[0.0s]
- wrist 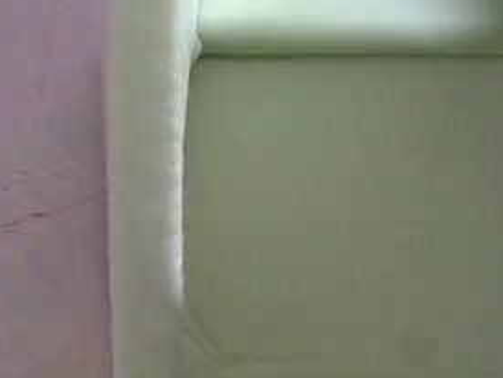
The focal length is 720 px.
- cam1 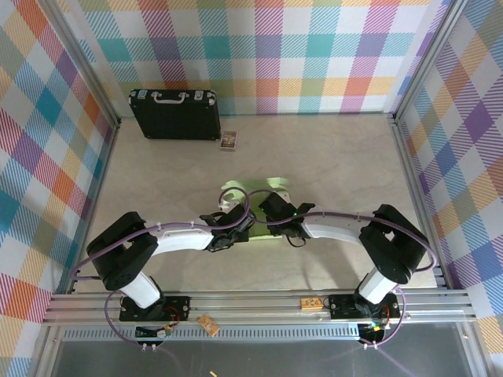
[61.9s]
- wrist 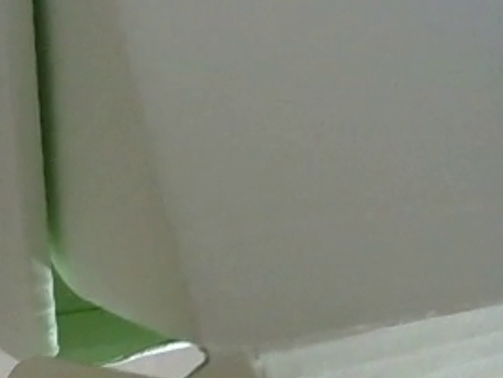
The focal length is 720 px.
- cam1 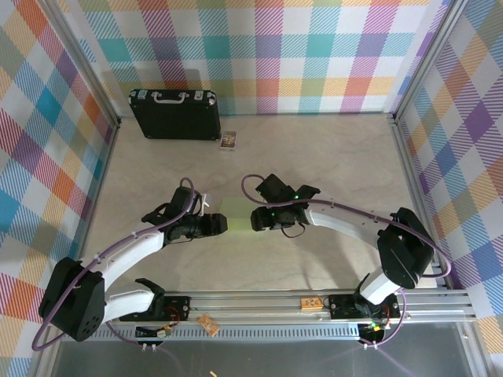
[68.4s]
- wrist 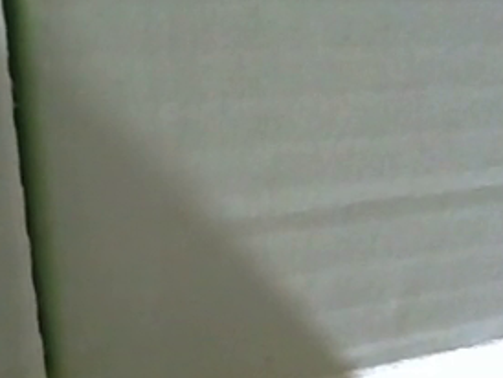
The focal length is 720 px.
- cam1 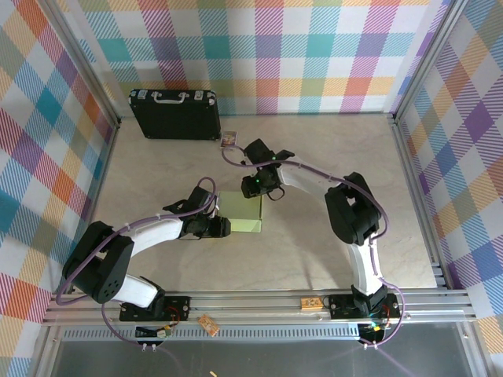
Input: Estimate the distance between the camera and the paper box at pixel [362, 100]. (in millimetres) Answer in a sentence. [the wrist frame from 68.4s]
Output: It's about 62 mm away.
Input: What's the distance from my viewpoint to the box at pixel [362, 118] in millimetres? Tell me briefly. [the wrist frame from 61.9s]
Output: 96 mm.
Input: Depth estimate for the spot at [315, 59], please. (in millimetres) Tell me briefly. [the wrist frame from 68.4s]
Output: About 59 mm.
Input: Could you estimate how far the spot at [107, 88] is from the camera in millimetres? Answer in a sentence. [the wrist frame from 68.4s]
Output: I'd say 52 mm.
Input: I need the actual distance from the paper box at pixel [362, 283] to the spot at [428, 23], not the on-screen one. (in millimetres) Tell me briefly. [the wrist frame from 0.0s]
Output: About 37 mm apart.
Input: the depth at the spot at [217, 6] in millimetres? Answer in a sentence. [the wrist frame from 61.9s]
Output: It's 89 mm away.
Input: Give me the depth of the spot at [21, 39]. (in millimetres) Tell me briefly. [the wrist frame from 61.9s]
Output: Close to 94 mm.
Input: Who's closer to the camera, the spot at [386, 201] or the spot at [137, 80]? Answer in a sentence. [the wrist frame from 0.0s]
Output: The spot at [137, 80] is closer to the camera.
